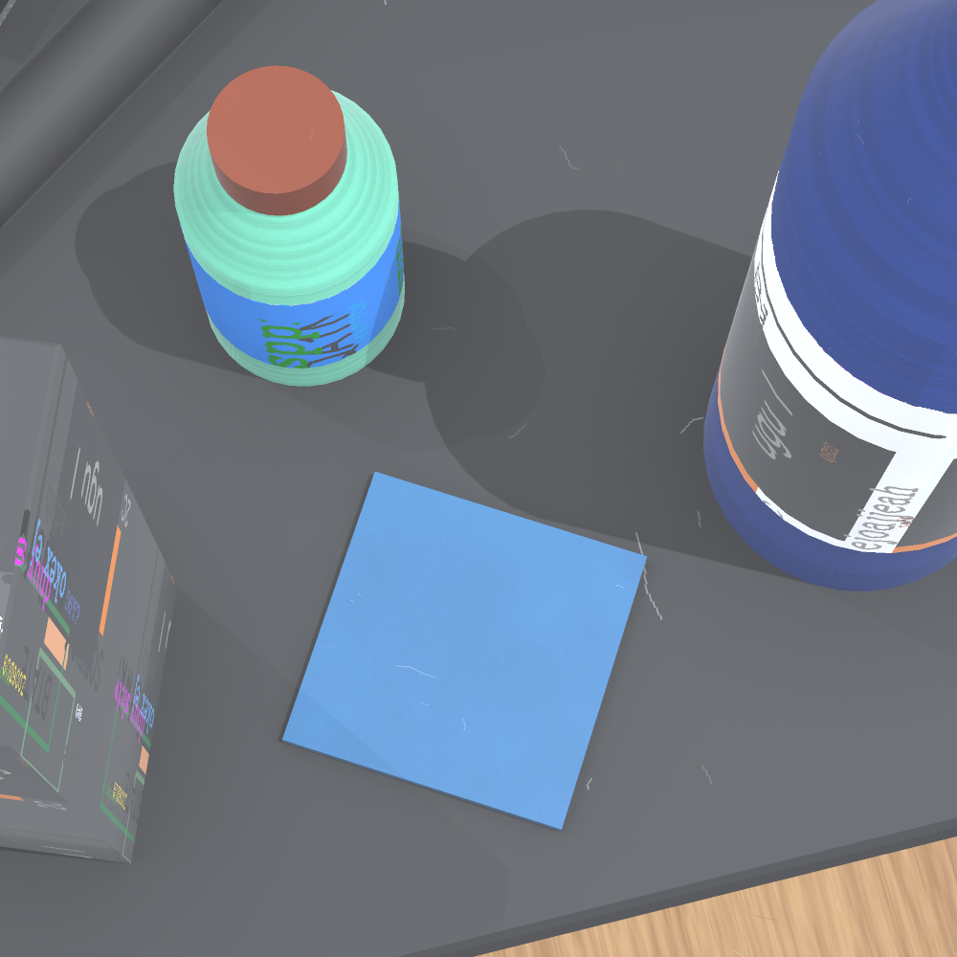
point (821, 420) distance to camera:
53 centimetres
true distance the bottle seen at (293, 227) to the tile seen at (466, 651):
12 centimetres
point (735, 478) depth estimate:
61 centimetres
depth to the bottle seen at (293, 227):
57 centimetres
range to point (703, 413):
65 centimetres
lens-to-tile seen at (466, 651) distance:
63 centimetres
